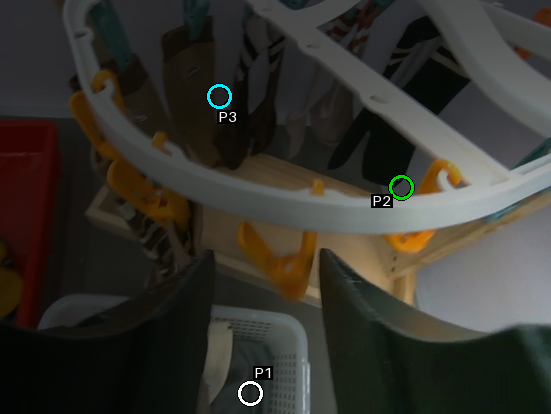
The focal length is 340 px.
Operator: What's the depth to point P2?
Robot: 29.2 inches
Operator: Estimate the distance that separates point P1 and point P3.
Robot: 22.0 inches
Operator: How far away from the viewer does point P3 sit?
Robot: 28.1 inches
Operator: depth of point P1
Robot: 18.2 inches
